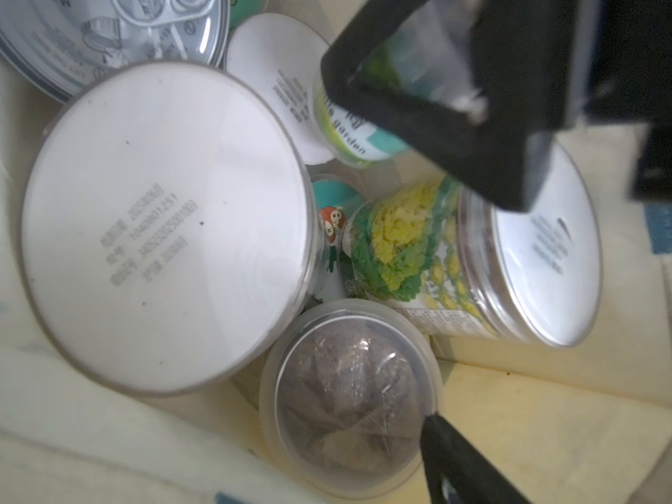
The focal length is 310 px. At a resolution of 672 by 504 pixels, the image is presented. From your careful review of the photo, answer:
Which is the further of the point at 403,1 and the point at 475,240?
the point at 475,240

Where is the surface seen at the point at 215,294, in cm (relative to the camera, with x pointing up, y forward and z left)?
(-1.1, 7.9, 3.2)

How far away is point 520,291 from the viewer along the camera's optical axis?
0.118m

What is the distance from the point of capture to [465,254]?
124mm

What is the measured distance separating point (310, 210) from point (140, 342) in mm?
56

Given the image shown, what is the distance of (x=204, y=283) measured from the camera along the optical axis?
0.079 m

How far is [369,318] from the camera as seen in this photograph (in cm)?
13.1

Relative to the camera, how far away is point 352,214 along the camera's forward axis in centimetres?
18.7

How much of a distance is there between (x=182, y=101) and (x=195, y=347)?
6.3 centimetres

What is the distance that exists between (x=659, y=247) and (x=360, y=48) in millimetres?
144

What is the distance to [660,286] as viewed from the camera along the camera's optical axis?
0.473 feet

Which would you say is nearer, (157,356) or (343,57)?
(157,356)

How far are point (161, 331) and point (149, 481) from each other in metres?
0.032

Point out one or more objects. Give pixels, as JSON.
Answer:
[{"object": "clear green-labelled jar", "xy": [347, 129]}]

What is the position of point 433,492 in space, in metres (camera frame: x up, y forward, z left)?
(-0.064, 0.090, -0.027)

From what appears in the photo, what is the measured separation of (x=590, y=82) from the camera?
6.8 centimetres

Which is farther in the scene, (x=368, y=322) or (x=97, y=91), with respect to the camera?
(x=368, y=322)

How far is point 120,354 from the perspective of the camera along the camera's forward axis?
0.074 meters
